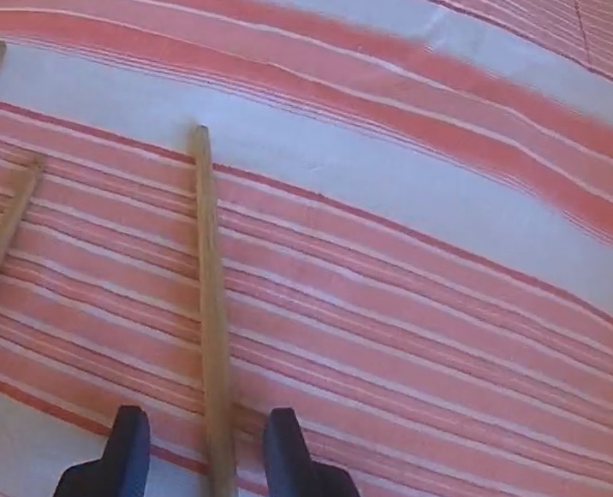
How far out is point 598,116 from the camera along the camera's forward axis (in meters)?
0.187

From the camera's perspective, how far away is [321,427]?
4.98 inches

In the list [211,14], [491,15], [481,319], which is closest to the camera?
[481,319]

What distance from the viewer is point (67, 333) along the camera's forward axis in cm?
12.5

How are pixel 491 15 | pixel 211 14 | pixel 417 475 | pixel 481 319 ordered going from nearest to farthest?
pixel 417 475 < pixel 481 319 < pixel 211 14 < pixel 491 15

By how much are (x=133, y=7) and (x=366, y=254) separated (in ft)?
0.410

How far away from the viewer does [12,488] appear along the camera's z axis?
0.346 ft

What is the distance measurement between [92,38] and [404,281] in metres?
0.134

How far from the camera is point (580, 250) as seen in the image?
0.526ft

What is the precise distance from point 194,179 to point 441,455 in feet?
0.338

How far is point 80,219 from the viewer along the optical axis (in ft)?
0.454

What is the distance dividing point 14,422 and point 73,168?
7.6 centimetres

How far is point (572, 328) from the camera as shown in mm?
149

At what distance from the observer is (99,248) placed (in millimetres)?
136

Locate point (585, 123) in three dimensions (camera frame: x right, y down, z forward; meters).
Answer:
(0.112, -0.050, 0.184)

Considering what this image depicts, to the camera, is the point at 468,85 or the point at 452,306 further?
the point at 468,85

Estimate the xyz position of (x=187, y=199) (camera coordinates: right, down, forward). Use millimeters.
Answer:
(-34, -14, 146)

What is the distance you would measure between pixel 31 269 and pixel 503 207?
144 mm

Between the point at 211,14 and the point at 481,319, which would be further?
the point at 211,14

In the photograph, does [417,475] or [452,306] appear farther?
[452,306]

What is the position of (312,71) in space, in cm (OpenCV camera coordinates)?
(0.3, -6.0, 17.2)

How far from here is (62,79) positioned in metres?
0.157

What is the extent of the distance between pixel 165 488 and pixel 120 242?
0.067m
